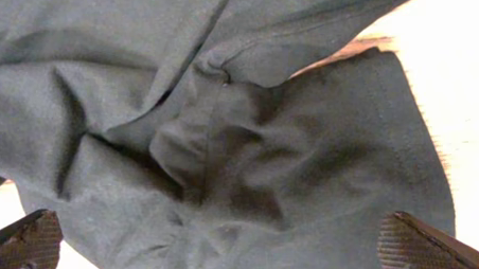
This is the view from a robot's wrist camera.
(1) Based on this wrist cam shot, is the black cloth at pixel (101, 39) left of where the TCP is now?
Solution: Yep.
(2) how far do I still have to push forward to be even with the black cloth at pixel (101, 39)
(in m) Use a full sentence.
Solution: The along-axis distance from the fingertips to the black cloth at pixel (101, 39) works out to 0.128 meters.
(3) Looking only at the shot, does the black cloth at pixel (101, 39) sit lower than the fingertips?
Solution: Nope.
